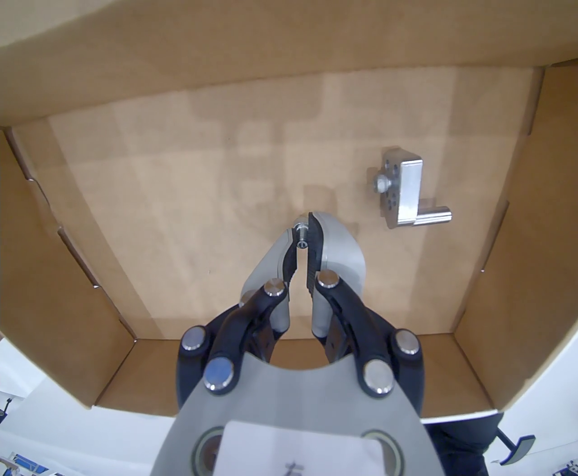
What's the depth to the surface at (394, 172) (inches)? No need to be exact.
I'd estimate 4 inches.
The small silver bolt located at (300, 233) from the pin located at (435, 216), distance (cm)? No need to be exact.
~8 centimeters
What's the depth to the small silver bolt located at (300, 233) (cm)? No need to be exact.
13 centimeters from the camera.
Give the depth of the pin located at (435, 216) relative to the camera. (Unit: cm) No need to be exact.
Looks like 12 centimeters.
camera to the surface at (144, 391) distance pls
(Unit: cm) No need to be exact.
Its depth is about 16 centimeters.
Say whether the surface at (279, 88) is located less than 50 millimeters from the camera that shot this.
no
